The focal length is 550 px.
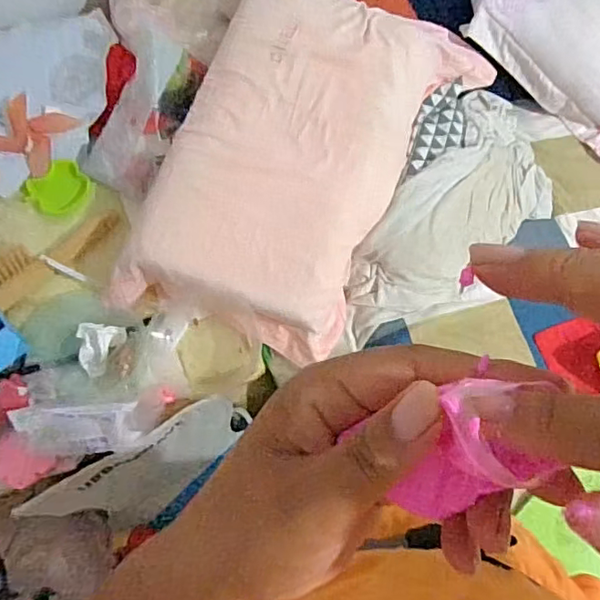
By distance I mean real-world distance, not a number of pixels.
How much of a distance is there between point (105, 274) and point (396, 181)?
1.714 feet

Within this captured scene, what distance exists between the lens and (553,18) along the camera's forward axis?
95.3cm

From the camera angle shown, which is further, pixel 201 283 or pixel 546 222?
pixel 546 222

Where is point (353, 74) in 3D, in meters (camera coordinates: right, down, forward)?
(0.095, -0.378, 0.915)

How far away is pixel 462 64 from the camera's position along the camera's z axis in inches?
39.90

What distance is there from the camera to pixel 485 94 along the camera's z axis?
1.052 m

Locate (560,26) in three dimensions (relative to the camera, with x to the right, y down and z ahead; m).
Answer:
(0.485, -0.507, 0.957)

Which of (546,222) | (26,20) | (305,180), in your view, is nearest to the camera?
(305,180)

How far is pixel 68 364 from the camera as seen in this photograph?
948mm

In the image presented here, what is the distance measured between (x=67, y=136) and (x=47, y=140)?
0.032m

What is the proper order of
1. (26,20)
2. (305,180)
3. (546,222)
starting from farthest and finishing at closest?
1. (26,20)
2. (546,222)
3. (305,180)

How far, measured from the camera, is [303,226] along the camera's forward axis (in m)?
0.895

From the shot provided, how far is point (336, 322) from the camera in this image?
3.064 ft

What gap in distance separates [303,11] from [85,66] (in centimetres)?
42.5

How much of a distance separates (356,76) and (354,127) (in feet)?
0.289

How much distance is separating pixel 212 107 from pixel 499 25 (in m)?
0.545

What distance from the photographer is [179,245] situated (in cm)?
89.3

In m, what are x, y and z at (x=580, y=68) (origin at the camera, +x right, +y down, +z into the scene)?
(0.539, -0.444, 0.984)

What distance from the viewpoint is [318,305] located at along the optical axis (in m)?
0.900

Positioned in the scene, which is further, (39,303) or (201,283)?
(39,303)

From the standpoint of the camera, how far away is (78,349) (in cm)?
93.1

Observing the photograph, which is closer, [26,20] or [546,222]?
[546,222]

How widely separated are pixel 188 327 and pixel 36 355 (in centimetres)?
24.7
